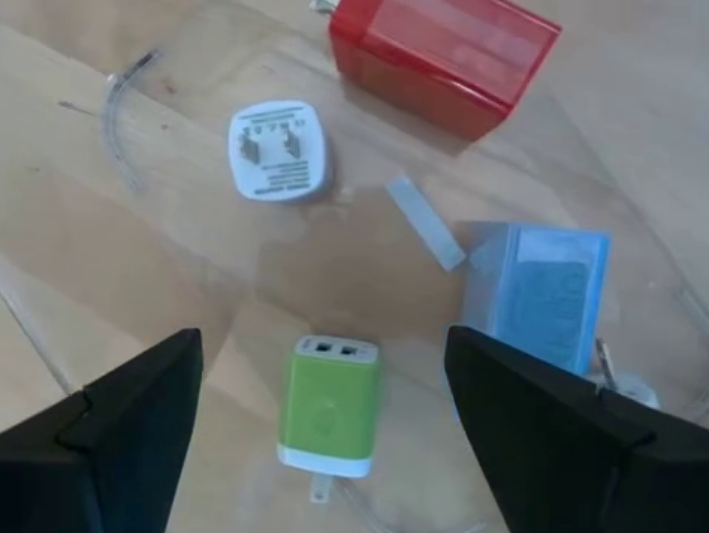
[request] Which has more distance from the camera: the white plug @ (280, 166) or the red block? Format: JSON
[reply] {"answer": "white plug"}
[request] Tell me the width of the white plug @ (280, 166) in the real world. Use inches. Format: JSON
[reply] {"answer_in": 1.2}
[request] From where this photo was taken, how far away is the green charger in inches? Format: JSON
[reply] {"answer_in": 6.1}
